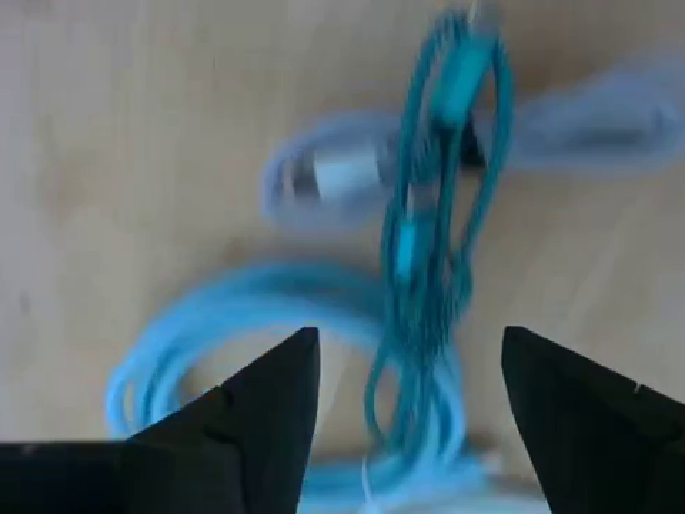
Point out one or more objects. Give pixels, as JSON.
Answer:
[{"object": "teal cable", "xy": [437, 230]}, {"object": "pale grey cable", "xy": [577, 120]}]

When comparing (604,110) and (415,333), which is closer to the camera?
(604,110)

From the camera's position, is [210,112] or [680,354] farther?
[680,354]

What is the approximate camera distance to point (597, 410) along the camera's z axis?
0.220ft

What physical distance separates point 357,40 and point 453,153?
40mm

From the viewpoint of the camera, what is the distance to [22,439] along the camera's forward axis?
0.897 ft

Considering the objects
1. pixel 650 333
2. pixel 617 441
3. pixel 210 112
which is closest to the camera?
pixel 617 441

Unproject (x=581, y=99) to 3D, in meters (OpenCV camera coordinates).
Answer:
(0.066, -0.044, 0.125)

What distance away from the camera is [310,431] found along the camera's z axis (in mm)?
96

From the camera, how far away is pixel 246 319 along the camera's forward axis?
17.7 centimetres

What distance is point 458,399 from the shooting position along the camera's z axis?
0.607 feet

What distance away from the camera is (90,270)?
0.623 ft

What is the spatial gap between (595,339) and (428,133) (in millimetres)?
109

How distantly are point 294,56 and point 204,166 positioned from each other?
48mm

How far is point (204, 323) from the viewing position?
182 mm

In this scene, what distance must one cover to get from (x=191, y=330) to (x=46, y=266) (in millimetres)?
66

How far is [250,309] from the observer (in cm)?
17.4

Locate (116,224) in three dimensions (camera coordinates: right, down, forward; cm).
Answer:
(-8.3, -1.2, 17.5)
